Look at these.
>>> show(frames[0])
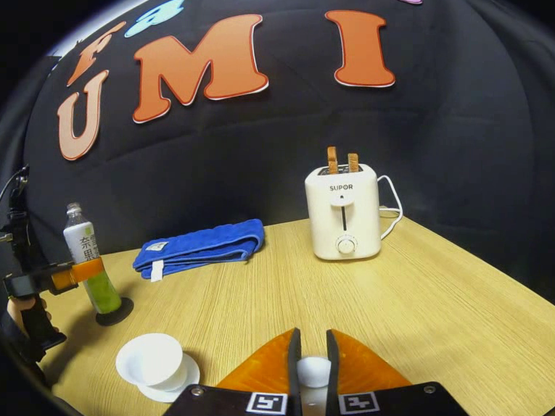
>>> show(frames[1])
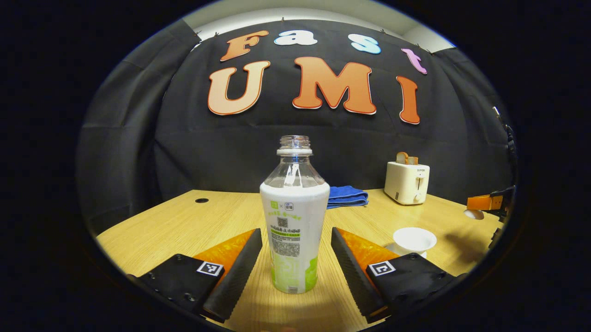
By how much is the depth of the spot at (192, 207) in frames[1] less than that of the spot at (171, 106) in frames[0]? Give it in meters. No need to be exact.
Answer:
0.12m
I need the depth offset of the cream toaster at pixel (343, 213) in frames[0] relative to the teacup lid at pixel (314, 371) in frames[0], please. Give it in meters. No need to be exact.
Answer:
about 0.27m
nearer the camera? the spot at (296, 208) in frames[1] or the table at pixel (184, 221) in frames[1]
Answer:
the spot at (296, 208) in frames[1]
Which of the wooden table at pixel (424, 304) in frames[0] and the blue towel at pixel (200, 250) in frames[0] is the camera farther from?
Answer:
the blue towel
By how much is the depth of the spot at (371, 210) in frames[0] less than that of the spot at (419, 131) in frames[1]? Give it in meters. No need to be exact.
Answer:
0.14m
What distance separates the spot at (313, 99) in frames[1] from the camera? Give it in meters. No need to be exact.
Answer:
about 0.54m
